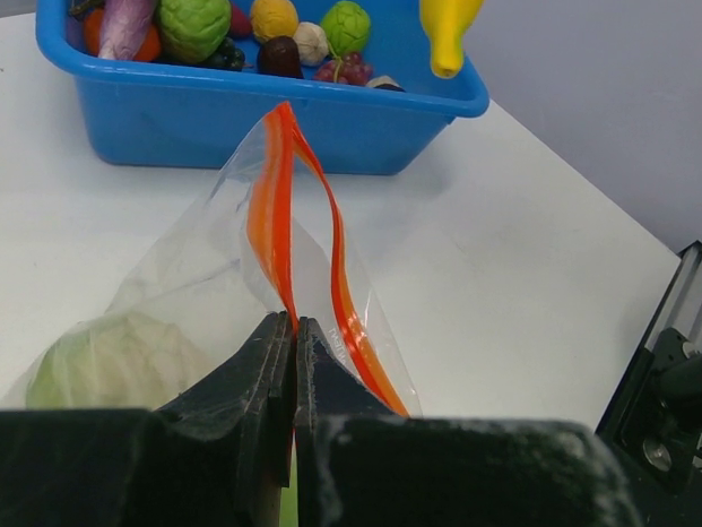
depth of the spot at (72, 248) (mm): 371
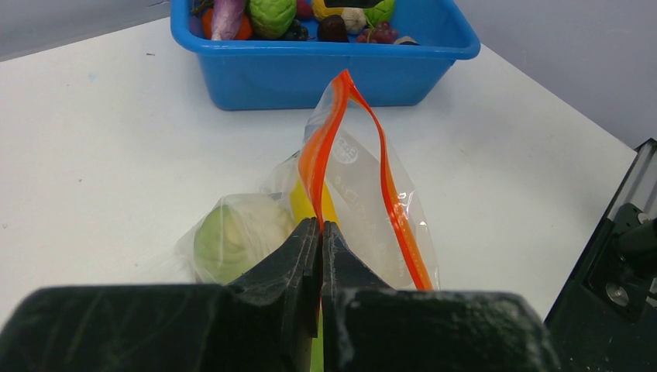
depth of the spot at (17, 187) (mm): 354
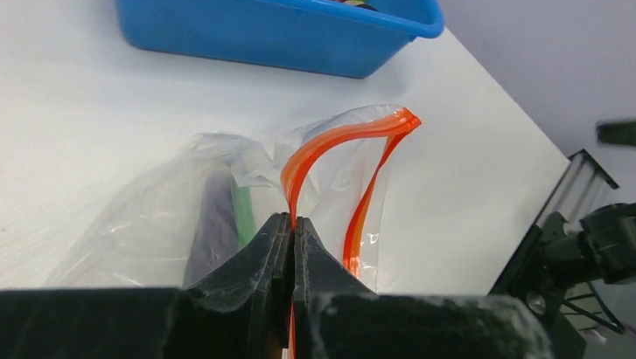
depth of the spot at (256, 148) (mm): 418
